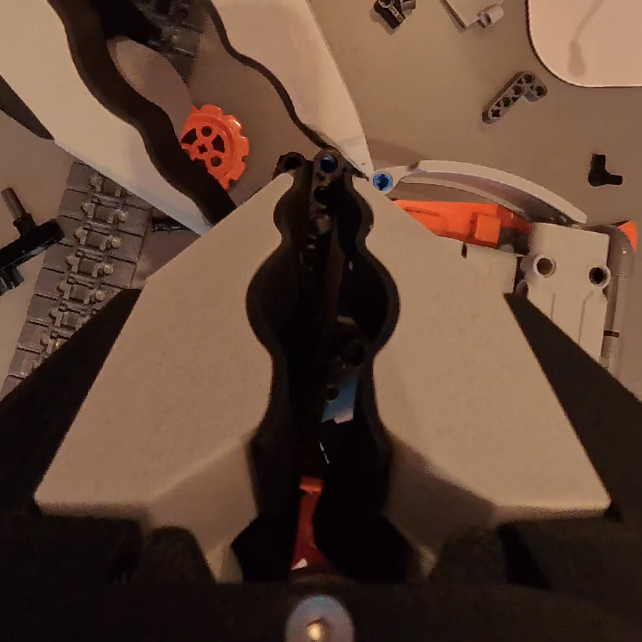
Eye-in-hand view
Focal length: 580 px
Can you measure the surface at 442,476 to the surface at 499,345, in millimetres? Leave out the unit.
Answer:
24
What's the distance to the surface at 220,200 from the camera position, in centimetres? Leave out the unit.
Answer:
16.4
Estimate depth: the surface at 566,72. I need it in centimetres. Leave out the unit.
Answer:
26.9
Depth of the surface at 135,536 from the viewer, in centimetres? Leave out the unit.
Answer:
6.6
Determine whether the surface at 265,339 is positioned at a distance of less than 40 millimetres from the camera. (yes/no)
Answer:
no
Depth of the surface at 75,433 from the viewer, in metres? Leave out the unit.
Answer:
0.074
